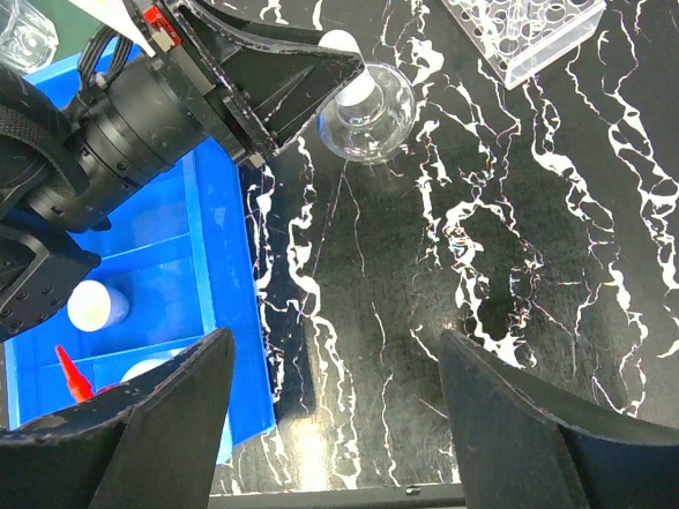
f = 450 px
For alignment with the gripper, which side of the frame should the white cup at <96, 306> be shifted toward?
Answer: right
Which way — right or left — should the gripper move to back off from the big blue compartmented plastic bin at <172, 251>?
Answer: right
